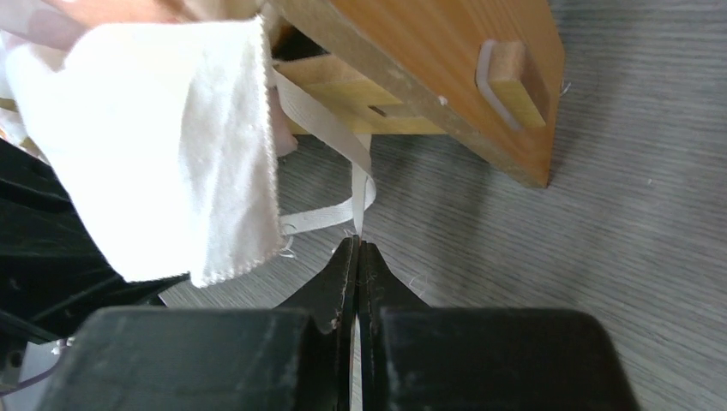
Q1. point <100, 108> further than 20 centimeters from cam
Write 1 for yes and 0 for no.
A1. 0

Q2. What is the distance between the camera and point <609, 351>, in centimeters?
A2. roughly 3.3 centimeters

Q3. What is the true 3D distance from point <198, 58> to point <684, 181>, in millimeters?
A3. roughly 166 millimeters

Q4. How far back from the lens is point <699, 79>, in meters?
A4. roughly 0.137 meters

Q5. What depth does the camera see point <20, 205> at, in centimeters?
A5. roughly 12.7 centimeters

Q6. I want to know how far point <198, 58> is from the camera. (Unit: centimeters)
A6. roughly 8.3 centimeters

